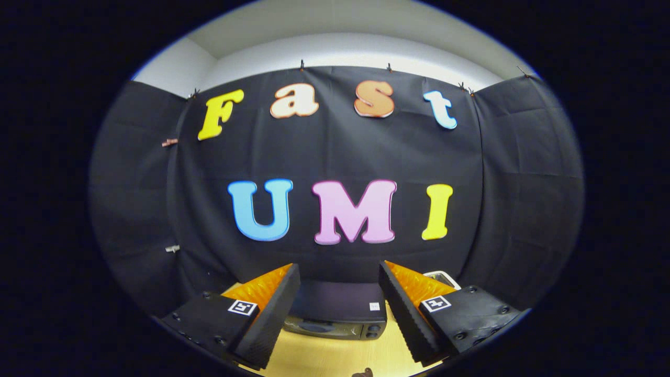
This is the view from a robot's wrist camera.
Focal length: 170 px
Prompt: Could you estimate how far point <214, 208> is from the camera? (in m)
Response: 0.730

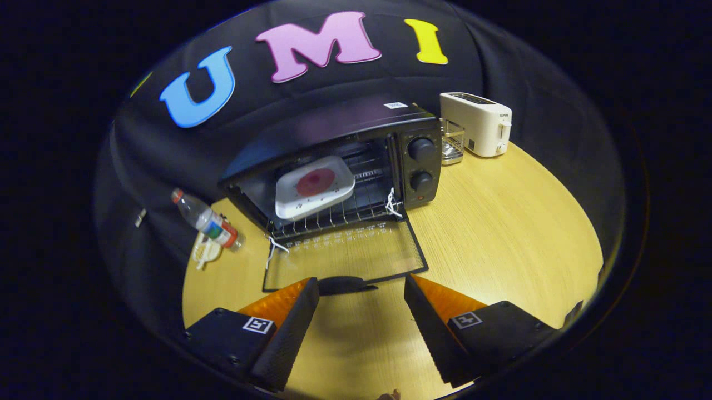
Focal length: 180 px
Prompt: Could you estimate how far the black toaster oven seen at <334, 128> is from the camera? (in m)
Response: 0.204

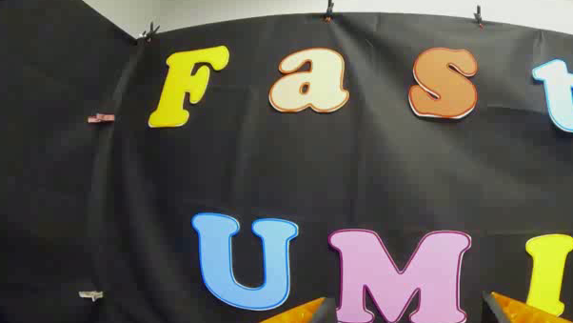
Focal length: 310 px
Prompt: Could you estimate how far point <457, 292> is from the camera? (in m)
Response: 0.599

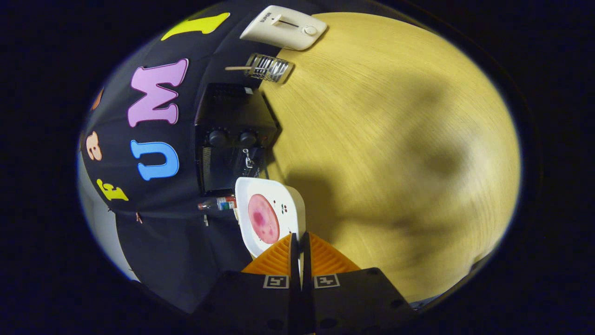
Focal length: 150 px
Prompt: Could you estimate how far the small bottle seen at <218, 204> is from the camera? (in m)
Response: 0.561

